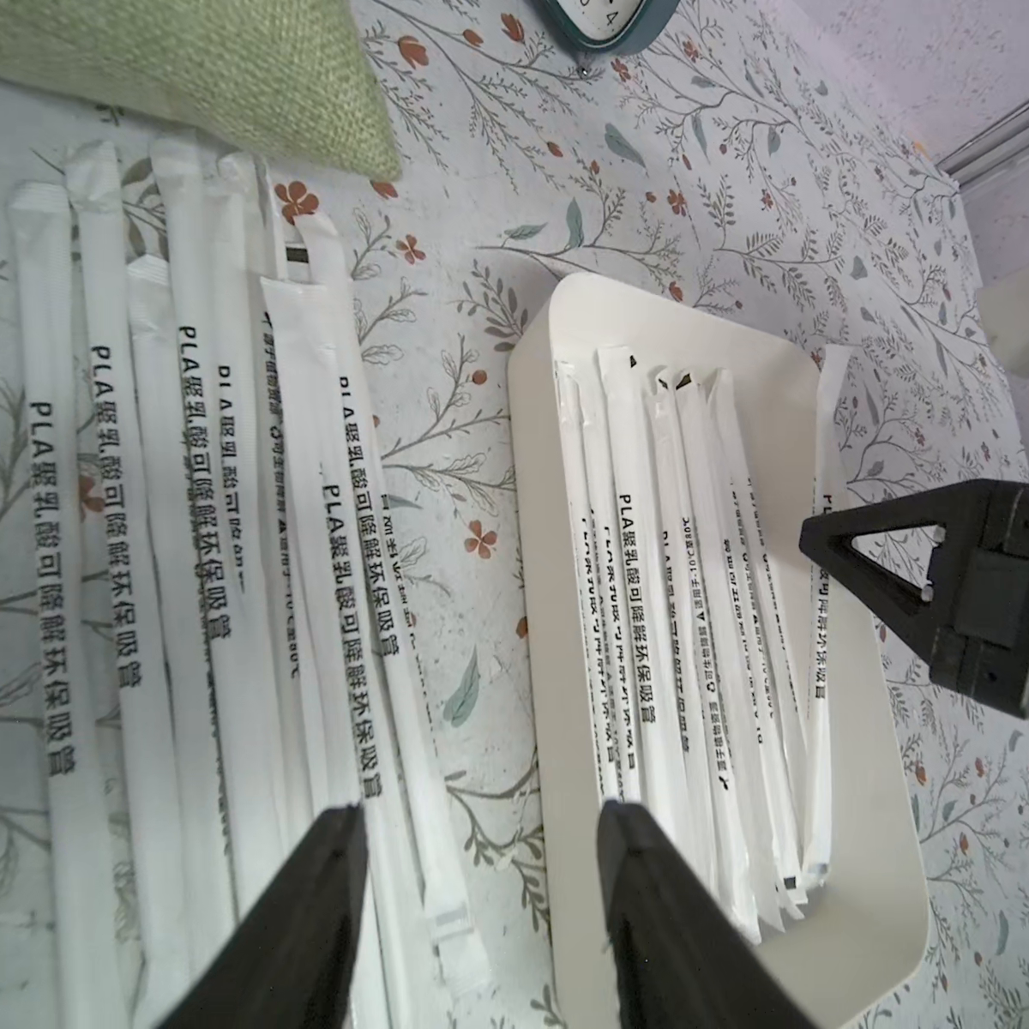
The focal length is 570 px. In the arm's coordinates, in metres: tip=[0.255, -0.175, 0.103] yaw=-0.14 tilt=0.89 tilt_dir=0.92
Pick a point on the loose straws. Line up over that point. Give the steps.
Loose straws: pixel (195, 534)
Spot straight below the gripper: (498, 834)
Error right in the image ≈ -0.045 m
Error up in the image ≈ 0.061 m
Image right, in the arm's axes = (cos(yaw), sin(yaw)) = (cos(-0.14), sin(-0.14)) = (0.990, -0.140)
Image up, in the arm's axes = (-sin(yaw), cos(yaw)) = (0.140, 0.990)
Move = error right × image right + error up × image up = -0.045 × (0.990, -0.140) + 0.061 × (0.140, 0.990) = (-0.036, 0.067) m
Goal = tip + move = (0.255, -0.175) + (-0.036, 0.067) = (0.219, -0.108) m
Distance to move = √((-0.036)² + 0.067²) = 0.076 m
Lined up already (within 0.02 m)? 0.076 ≥ 0.02, so no
